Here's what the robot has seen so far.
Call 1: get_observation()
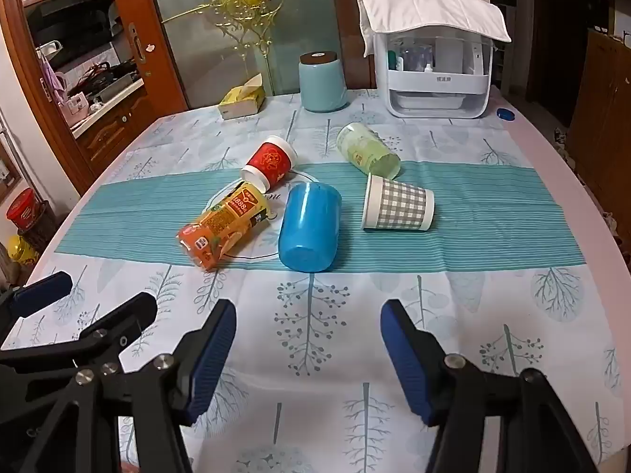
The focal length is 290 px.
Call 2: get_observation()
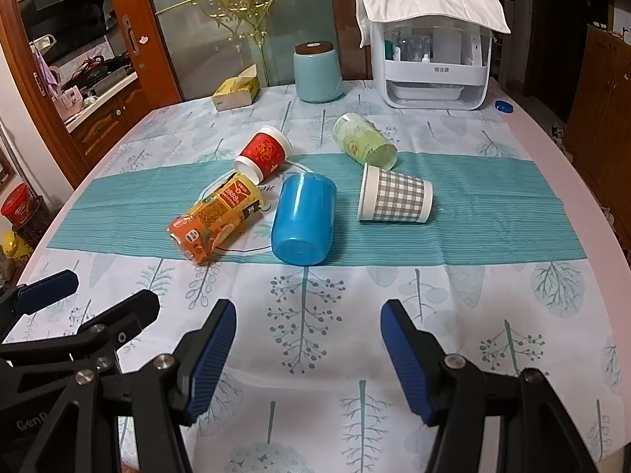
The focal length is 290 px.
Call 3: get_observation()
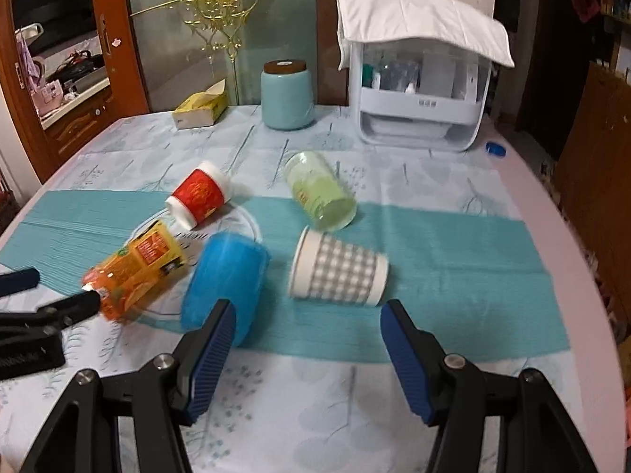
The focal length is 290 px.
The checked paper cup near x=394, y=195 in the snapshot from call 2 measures 2.3 inches across.
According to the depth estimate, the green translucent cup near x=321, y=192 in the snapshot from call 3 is 13.2 inches from the camera.
